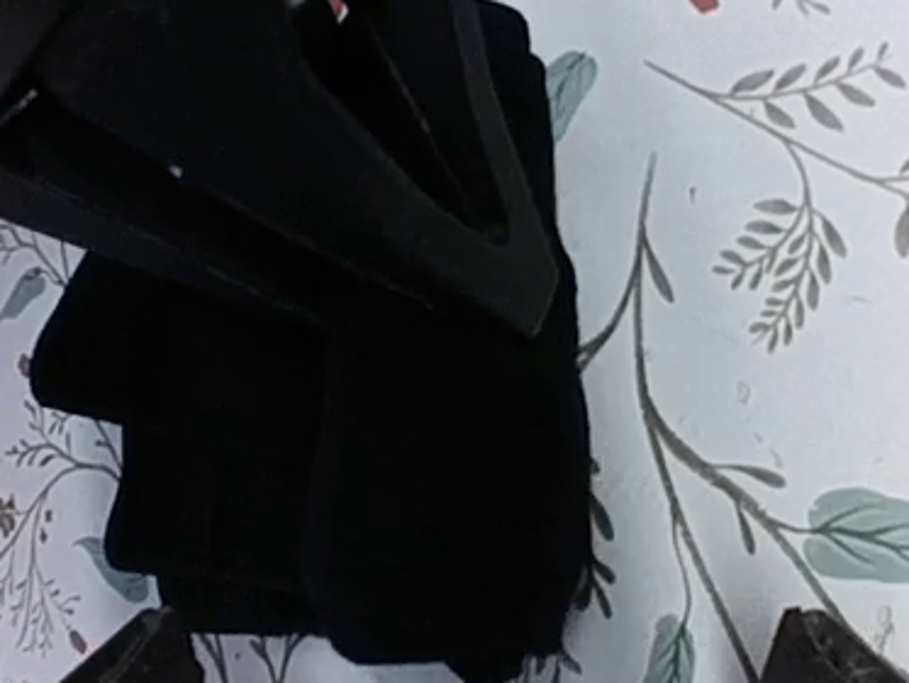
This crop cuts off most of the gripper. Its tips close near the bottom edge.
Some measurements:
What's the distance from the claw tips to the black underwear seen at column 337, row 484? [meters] approx 0.034 meters
